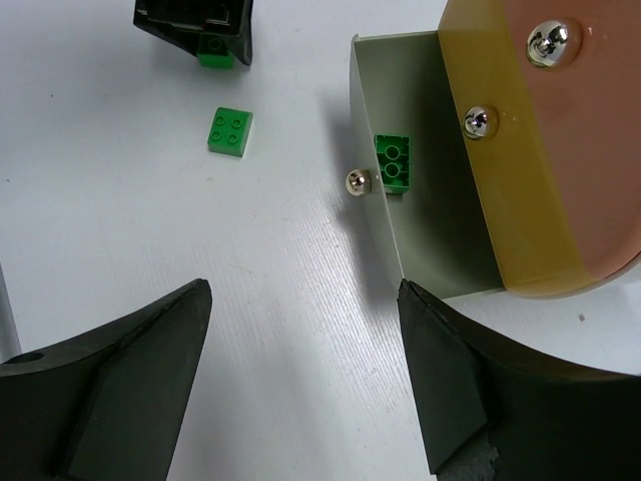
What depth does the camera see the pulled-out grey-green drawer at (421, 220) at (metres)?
Approximately 0.363m.
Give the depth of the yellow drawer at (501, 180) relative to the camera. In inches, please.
The yellow drawer at (501, 180) sits about 9.6in away.
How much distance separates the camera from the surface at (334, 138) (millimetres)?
That's 394mm.
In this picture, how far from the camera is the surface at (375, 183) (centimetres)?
The camera is 29.9cm from the surface at (375, 183).
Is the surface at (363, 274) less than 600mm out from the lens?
yep
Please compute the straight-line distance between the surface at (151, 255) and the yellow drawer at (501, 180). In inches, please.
It comes to 11.7in.
